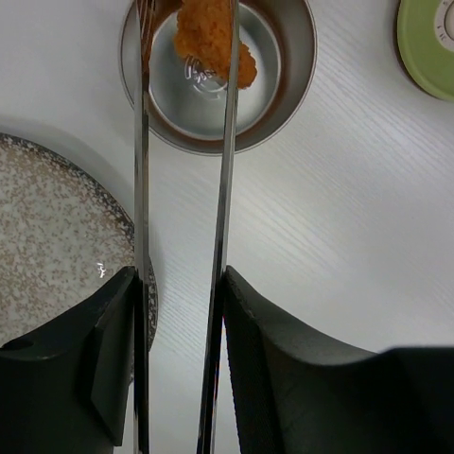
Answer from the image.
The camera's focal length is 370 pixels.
Operator: Which direction, right or left, would the green lid seen at [433, 27] travel in this view if relocated farther from the gripper on the same side?
Robot: right
Operator: Which way should the gripper drift, right or left, to steer clear of the green lid seen at [433, 27]?
Robot: left
Operator: Turning the camera which way, left or right, would succeed in moving the speckled plate seen at [24, 234] toward the centre of the frame?
Robot: left
